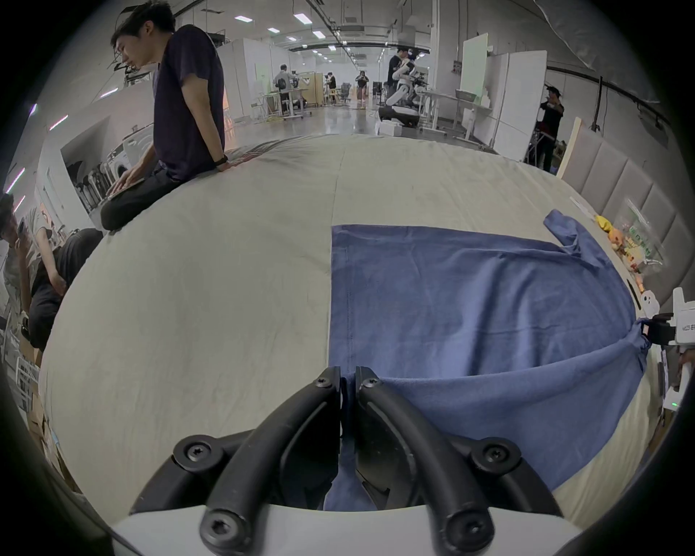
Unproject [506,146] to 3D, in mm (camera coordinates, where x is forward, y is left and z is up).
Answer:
(1869, -2166, 1803)

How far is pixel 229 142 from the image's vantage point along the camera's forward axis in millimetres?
3066

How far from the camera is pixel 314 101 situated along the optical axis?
439.3 cm

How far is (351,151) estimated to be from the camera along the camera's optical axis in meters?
0.49

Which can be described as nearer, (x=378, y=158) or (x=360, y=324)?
(x=360, y=324)

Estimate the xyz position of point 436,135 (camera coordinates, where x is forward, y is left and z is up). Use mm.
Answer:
(2566, -1404, 2267)

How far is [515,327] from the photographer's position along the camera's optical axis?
17.0 cm

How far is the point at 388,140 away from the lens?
0.59 m

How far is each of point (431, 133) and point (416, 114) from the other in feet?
1.52

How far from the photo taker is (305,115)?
153.81 inches

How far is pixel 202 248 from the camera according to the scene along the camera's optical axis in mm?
261

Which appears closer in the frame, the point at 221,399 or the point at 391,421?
the point at 391,421

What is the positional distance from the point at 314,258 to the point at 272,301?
7.1cm

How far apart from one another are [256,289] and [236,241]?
0.339 feet

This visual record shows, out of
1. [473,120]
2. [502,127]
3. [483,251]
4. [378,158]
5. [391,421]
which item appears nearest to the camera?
[391,421]

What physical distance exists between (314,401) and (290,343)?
10.8 cm

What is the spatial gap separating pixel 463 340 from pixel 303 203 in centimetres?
29.7

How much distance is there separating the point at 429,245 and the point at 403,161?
32.4 cm

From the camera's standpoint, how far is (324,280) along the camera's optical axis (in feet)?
0.71

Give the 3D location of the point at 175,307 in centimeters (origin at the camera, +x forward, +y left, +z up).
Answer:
(19.5, 21.3, -3.6)

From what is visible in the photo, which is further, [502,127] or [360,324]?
[502,127]

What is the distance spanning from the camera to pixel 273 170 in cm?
43.3

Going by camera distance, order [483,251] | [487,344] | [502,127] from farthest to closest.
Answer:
[502,127]
[483,251]
[487,344]
